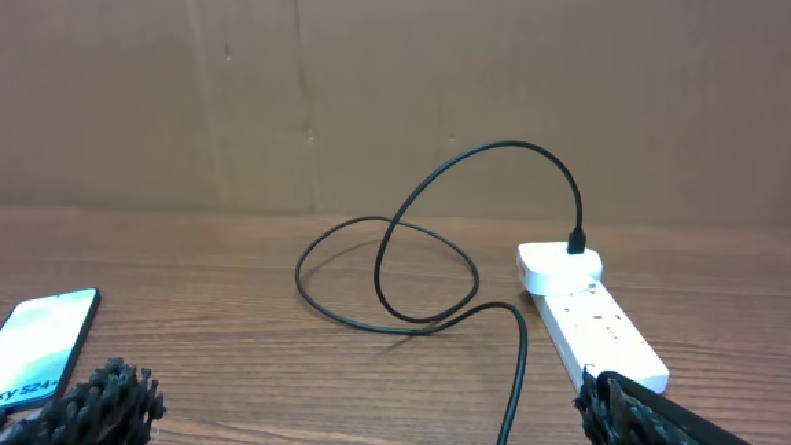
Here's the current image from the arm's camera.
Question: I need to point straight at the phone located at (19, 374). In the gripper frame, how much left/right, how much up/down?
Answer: 11.3 in left / 7.2 in down

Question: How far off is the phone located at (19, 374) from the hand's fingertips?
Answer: 15.6 in

